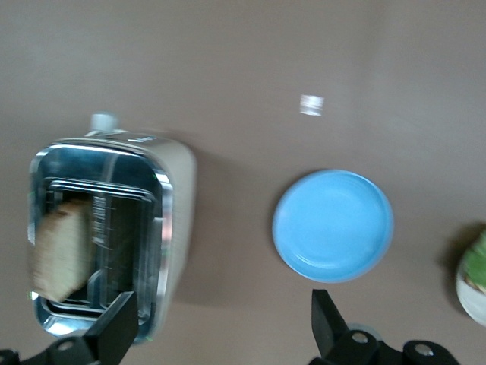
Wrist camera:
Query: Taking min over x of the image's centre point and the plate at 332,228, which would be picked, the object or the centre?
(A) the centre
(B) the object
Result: A
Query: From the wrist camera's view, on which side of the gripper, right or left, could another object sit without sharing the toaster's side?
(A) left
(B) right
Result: B
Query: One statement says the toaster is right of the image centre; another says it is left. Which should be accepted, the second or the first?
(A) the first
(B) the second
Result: B
